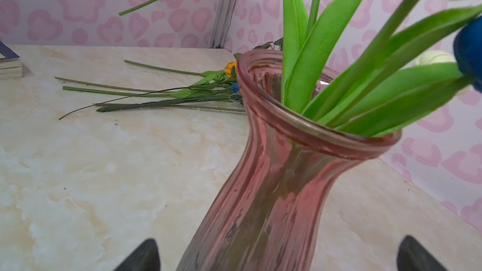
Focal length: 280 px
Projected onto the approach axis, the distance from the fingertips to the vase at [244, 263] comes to 48 millimeters.
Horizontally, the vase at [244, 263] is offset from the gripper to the left.
